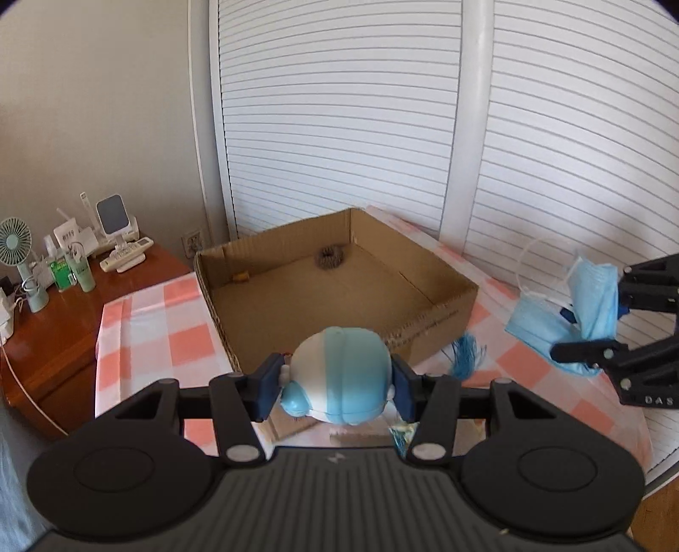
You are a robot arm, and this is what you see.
Does the camera see point (82, 143) from a shorter distance than point (380, 364)? True or false?

false

Give me the depth of point (258, 20). [mm] No need to be exact. Use a full sentence.

The estimated depth of point (258, 20) from the camera is 568 mm.

what depth is point (472, 384) at
[mm] No need to be exact. Tell me briefly.

The z-distance from the camera to point (472, 384) is 308 mm.

Given point (296, 22) and point (113, 460), return the one farther from the camera. Use a full sentence.

Of point (296, 22) and point (113, 460), the more distant from the viewpoint is point (296, 22).

Camera-to-point (215, 32) range? [mm] No need to be exact. Tell me briefly.

The range from the camera to point (215, 32) is 654 mm.

